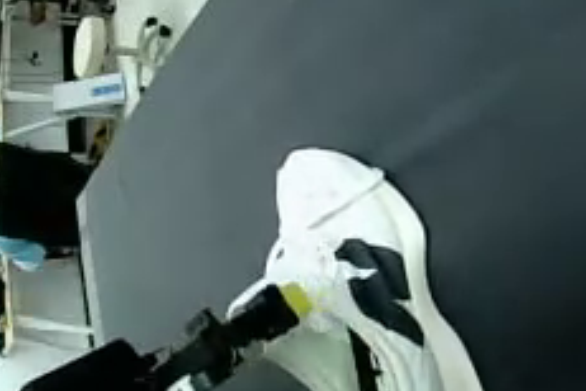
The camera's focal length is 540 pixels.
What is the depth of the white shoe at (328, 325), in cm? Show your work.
Real size ≈ 13.7 cm
Edges: (272, 359), (425, 268)
Size in the image = sqrt((425 - 272)^2 + (359 - 268)^2) = 178 px
Distance = focal length * real size / size in the image = 540 * 13.7 / 178 = 41.6 cm
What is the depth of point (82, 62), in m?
2.508
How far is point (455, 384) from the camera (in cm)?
36.8
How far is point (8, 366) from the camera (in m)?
3.075
